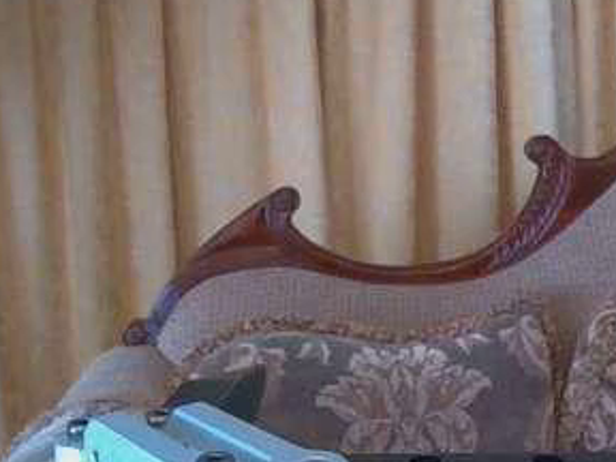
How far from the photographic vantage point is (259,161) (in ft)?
7.571

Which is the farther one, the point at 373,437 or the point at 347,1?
the point at 347,1

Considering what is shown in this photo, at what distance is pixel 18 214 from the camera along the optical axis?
231.6 cm

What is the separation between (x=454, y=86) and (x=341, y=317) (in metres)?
0.839

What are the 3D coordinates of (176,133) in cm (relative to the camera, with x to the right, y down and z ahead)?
(-34.1, -25.9, 228.4)

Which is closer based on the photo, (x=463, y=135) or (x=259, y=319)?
(x=259, y=319)

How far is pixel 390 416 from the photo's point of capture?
4.973 feet

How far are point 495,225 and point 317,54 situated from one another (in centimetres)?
66.0

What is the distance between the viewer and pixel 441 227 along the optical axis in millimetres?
2319

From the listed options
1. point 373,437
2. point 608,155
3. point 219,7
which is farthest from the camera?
point 219,7

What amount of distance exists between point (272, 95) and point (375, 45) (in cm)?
30.4

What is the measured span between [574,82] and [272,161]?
2.801 feet

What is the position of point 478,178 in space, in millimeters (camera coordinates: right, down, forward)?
(465, -143, 2264)

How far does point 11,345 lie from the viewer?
2.346 metres

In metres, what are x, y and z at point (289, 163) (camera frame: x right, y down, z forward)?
(-0.044, -0.182, 2.276)

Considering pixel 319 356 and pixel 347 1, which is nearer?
pixel 319 356

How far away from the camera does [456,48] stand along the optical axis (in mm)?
2223

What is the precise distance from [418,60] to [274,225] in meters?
0.735

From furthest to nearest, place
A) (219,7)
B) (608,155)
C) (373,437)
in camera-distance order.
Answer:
1. (219,7)
2. (608,155)
3. (373,437)

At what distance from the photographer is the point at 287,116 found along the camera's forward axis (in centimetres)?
225.5

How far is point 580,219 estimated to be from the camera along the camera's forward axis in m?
1.758

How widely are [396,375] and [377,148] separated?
2.895 feet

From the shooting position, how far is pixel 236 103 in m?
2.279
